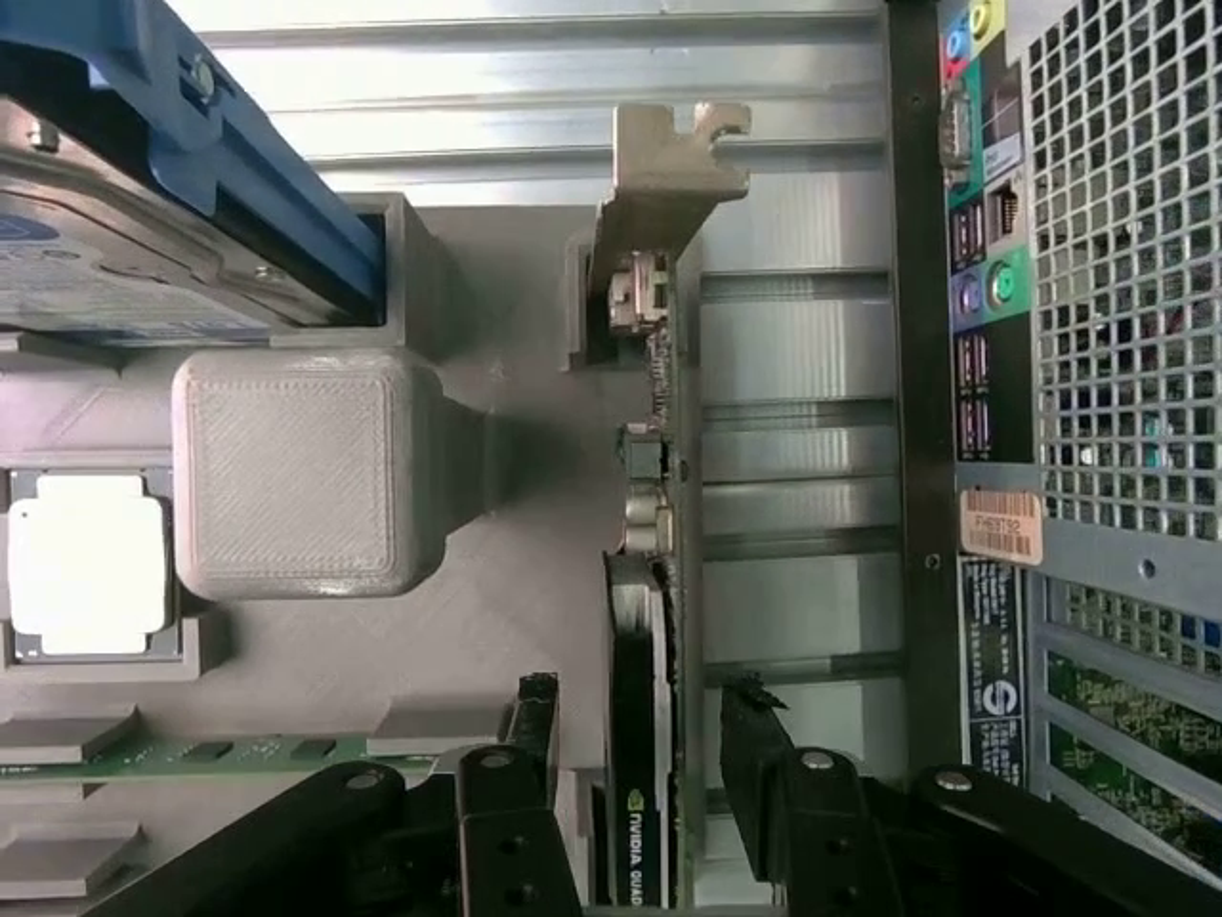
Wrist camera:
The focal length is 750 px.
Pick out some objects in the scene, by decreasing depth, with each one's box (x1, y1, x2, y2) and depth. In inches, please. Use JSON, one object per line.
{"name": "gray plastic block", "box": [0, 823, 139, 902], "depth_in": 8.2}
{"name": "gray plastic block", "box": [367, 703, 506, 757], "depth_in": 8.2}
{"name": "gray plastic block", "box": [0, 707, 139, 766], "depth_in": 8.0}
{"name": "gray plastic block", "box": [172, 348, 470, 600], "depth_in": 3.3}

